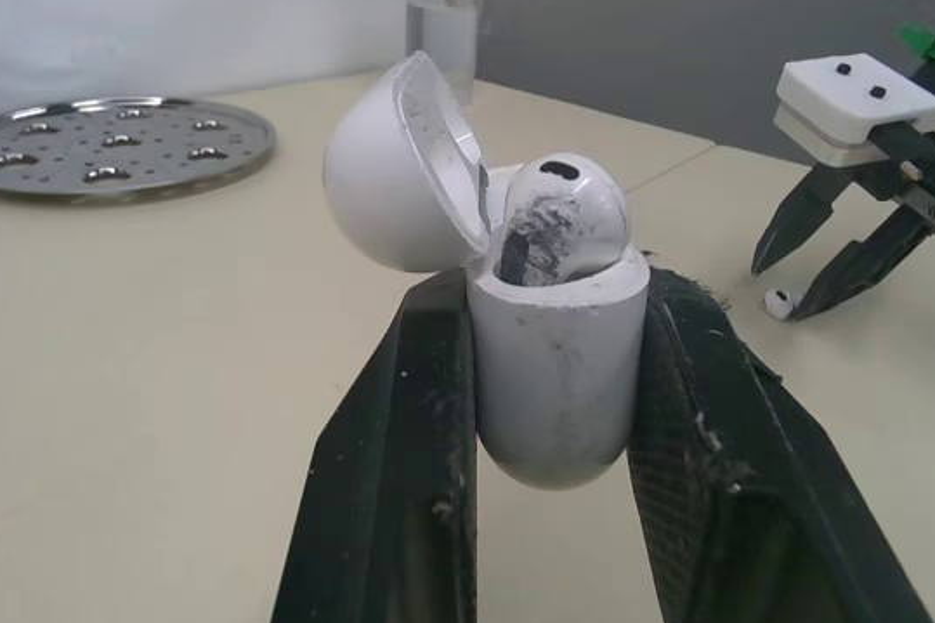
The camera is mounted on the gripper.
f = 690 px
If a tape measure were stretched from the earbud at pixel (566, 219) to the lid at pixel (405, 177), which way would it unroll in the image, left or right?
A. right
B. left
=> B.
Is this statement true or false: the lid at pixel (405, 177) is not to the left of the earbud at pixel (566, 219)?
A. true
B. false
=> B.
